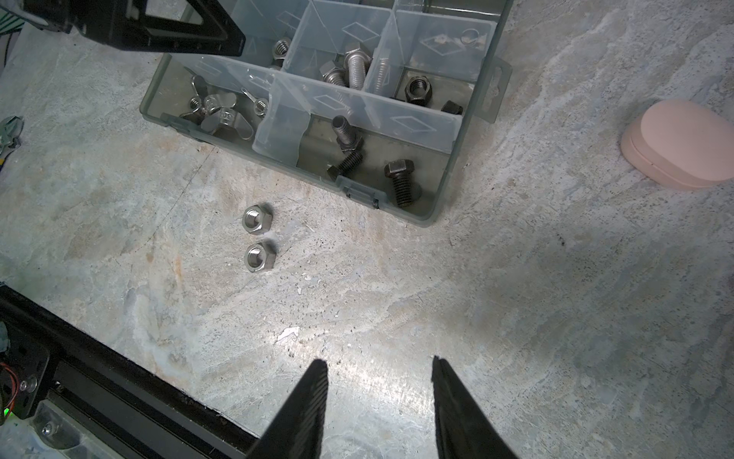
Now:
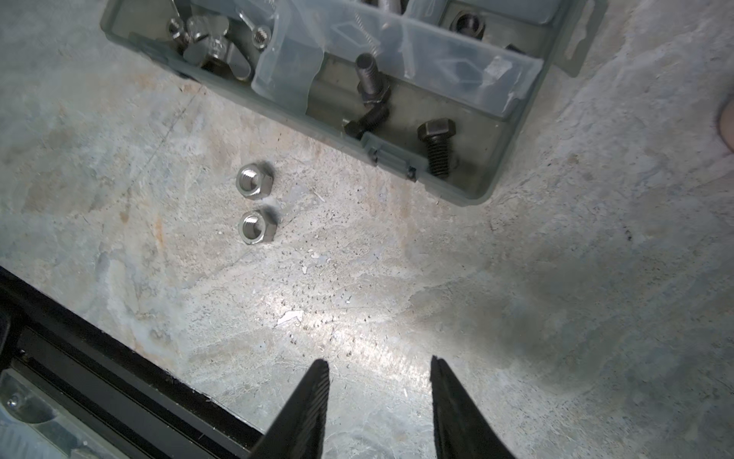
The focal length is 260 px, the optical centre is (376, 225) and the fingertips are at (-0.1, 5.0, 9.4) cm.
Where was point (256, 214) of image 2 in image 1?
[258, 247]
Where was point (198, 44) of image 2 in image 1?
[212, 116]
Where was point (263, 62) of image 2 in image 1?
[261, 127]
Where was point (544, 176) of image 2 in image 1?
[490, 198]
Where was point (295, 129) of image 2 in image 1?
[289, 175]
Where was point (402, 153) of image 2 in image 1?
[367, 189]
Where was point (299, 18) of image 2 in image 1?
[288, 93]
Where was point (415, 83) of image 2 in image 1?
[382, 133]
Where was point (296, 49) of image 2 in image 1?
[287, 115]
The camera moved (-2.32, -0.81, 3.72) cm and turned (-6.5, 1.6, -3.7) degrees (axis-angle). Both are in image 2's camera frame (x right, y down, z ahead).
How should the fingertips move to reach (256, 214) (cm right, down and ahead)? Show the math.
Same point in image 1: (258, 247)
Lens distortion: small
Without the rotation = (258, 247) rotated by (6.5, -1.6, 3.7) degrees = (249, 210)
Shift in x = 249 - 256 = -7 px, too small to triangulate
Depth by eye: about 19.4 cm
Right of the camera = (x - centre x) * depth / focal length = (256 - 376) * 19.4 / 260 = -9.0 cm
Down from the camera = (y - centre y) * depth / focal length = (214 - 225) * 19.4 / 260 = -0.8 cm
Offset = (right, down, depth) - fingertips = (-9.0, -0.8, 19.4) - (-0.1, 5.0, 9.4) = (-8.9, -5.8, 10.0) cm
Would closing now pinch that exact spot? no
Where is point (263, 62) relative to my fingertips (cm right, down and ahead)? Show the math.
Same point in image 1: (261, 127)
Lens distortion: small, but non-square pixels can throw off triangulation
Depth by eye: about 14.9 cm
Right of the camera: about -6.5 cm
Down from the camera: about -8.8 cm
Offset = (right, down, depth) - fingertips = (-6.5, -8.8, 14.9) - (-0.1, 5.0, 9.4) = (-6.4, -13.8, 5.5) cm
Would closing now pinch that exact spot? no
